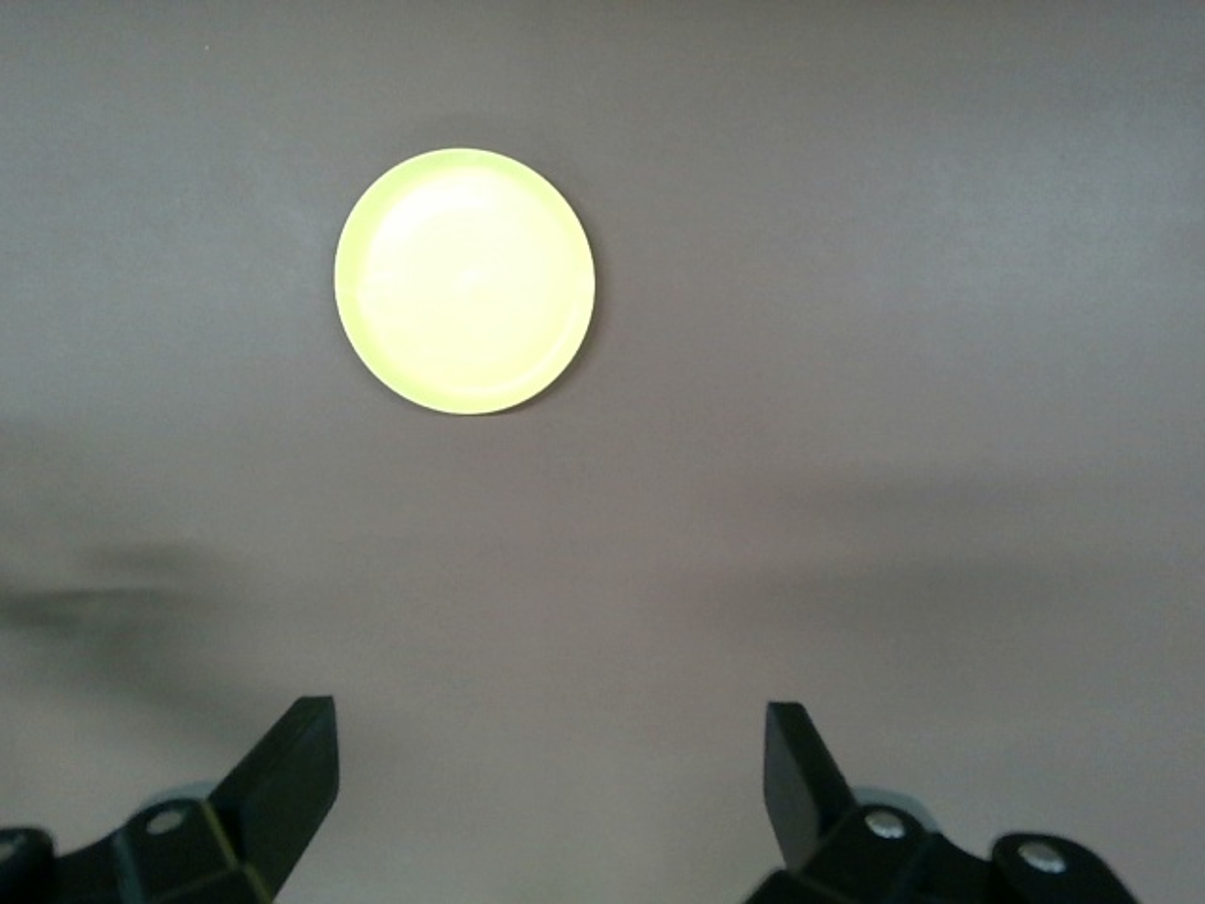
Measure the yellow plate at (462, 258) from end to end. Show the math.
Real span ≈ 18.4 cm
Opposite edges: (465, 149), (465, 413)
Apparent span = 413 - 149 = 264 px
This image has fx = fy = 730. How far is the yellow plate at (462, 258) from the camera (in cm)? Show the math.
Distance = focal length · real span / apparent span = 730 · 18.4 / 264 = 50.9 cm
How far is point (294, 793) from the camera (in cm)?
12.9
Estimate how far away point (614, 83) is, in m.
0.510
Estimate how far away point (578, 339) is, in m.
0.523
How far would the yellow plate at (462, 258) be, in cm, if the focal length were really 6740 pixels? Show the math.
Distance = focal length · real span / apparent span = 6740 · 18.4 / 264 = 469.8 cm
